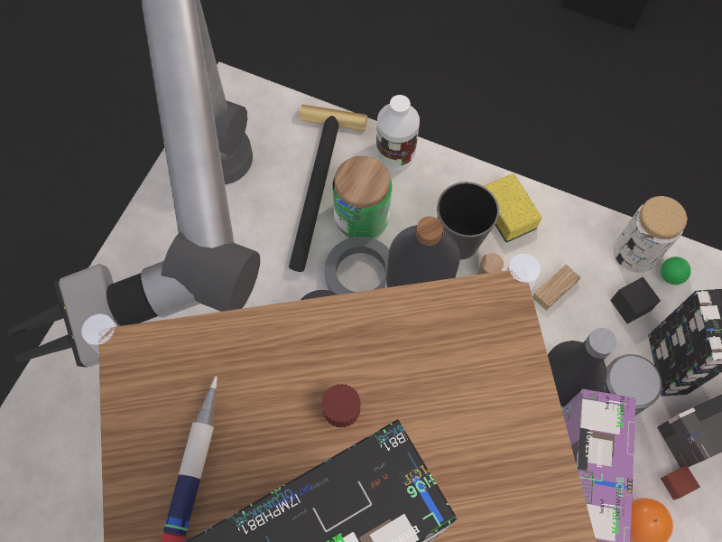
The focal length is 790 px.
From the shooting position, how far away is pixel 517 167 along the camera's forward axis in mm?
2128

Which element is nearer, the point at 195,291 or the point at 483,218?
the point at 195,291

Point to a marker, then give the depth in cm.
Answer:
[190, 471], 42.5 cm

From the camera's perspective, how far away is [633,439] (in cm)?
83.4

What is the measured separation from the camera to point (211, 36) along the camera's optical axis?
7.527 feet

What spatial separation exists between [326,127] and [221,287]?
528 mm

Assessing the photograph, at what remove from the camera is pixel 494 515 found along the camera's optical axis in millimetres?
428

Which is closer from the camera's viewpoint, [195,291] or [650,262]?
[195,291]

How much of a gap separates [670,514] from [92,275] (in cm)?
78.6

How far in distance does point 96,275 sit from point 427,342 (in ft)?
1.730

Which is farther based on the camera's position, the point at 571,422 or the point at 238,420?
the point at 571,422

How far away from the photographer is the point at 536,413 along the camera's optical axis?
0.451 meters

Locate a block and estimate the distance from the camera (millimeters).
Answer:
(556, 287), 1188 millimeters

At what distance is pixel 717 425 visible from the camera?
1044 mm

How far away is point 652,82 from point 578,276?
1.283 meters

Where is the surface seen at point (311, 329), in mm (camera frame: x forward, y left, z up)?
(470, 29, -35)

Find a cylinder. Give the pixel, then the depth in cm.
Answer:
[490,264], 118.0 cm

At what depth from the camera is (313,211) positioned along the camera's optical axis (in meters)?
1.229

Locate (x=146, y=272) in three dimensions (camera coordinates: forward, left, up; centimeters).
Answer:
(86.0, 23.4, -0.1)

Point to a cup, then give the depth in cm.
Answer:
(467, 215), 122.0 cm

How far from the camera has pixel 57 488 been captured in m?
1.084
